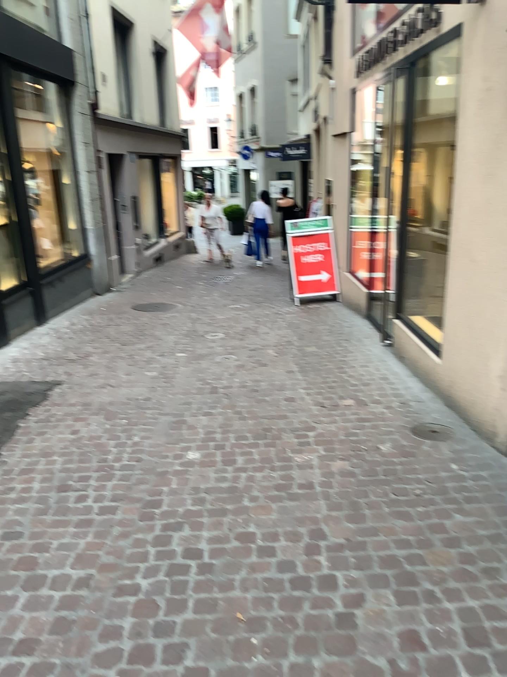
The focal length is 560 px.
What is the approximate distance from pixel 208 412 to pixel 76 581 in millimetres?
1848

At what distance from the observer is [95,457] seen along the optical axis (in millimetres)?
3359

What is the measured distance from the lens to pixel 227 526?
2.61 m

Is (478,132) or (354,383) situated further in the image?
(354,383)

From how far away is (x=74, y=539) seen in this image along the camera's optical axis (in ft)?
8.36

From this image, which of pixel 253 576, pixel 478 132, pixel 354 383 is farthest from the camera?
pixel 354 383

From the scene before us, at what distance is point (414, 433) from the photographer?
351cm

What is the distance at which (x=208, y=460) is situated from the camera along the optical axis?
10.8ft

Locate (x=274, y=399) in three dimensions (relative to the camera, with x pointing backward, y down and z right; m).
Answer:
(-4.23, 0.51, 0.17)

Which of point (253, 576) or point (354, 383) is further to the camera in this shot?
point (354, 383)

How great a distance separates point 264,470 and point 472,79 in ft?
8.15

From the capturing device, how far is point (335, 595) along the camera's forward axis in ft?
6.98

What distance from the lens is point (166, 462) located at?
10.7 feet

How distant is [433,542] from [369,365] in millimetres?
2563

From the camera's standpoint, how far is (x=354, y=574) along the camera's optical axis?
224 cm

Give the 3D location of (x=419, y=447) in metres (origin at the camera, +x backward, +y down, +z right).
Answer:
(-3.33, 0.69, 0.99)

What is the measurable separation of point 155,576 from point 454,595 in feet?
3.81

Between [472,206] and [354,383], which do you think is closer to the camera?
[472,206]

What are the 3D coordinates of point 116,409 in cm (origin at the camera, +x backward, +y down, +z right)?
(-412, 58, -100)

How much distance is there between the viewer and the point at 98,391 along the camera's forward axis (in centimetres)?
452

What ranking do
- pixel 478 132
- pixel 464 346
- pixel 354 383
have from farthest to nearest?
pixel 354 383
pixel 464 346
pixel 478 132

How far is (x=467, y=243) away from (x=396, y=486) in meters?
1.53

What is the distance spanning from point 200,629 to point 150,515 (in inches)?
32.0
